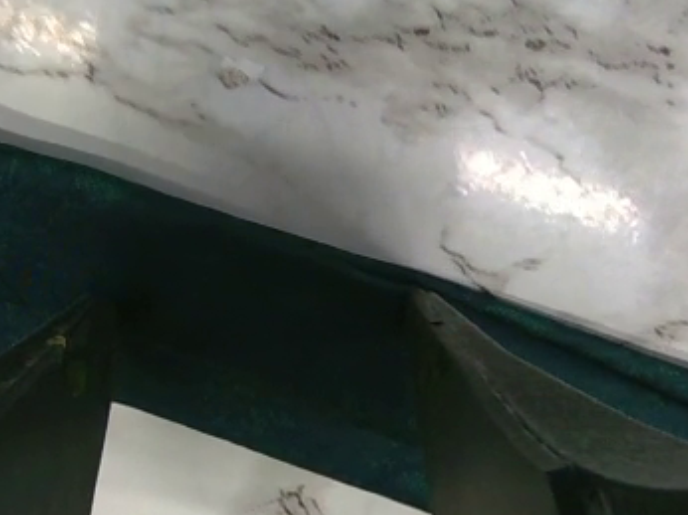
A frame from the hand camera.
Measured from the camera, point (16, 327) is 15 cm away.
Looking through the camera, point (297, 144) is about 14 cm away.
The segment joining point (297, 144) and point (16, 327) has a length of 7 cm.
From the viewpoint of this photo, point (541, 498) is 7 cm away.
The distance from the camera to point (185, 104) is 13 cm.
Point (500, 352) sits 11 cm from the camera.
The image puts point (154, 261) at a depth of 15 cm.
